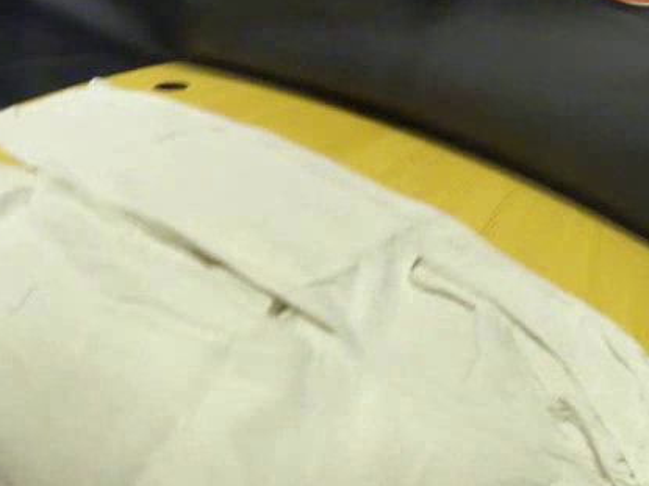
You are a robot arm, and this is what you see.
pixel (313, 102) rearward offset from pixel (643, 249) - 17 cm
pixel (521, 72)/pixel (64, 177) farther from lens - pixel (521, 72)
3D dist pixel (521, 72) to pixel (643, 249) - 30 cm
